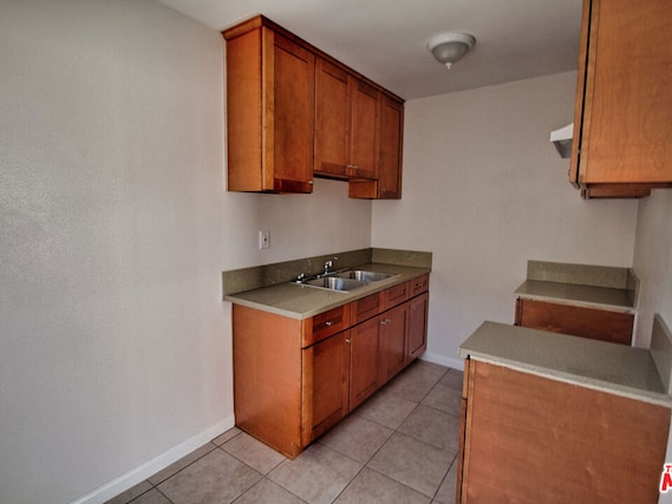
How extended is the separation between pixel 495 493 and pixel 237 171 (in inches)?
76.5

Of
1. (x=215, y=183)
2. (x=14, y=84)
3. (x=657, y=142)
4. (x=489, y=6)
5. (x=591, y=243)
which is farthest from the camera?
(x=591, y=243)

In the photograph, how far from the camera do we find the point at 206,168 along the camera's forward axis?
6.84 feet

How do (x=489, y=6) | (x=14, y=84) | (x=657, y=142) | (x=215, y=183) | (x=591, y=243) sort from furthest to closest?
(x=591, y=243), (x=215, y=183), (x=489, y=6), (x=14, y=84), (x=657, y=142)

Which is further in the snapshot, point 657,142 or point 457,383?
point 457,383

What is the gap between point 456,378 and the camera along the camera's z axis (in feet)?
10.2

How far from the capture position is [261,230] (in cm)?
243

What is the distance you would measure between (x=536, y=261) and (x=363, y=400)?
168 cm

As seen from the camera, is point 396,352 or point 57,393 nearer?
point 57,393

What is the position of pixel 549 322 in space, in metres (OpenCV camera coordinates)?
(1.33, 0.44, 2.29)

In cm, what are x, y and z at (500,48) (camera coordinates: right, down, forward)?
(99, -123, 223)

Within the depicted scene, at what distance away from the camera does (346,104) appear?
2.59 metres

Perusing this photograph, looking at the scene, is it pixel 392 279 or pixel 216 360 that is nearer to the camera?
pixel 216 360

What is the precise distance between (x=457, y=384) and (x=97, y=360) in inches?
98.9

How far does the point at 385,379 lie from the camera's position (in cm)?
278

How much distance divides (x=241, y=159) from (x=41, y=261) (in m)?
1.05

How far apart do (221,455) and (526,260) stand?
251cm

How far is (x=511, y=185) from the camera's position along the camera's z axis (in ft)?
9.47

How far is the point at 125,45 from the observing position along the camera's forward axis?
170 cm

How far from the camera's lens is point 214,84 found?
208 centimetres

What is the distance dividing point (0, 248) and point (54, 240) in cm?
17

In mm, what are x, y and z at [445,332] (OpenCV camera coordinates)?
(988, 722, 3316)

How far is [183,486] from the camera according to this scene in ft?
6.08
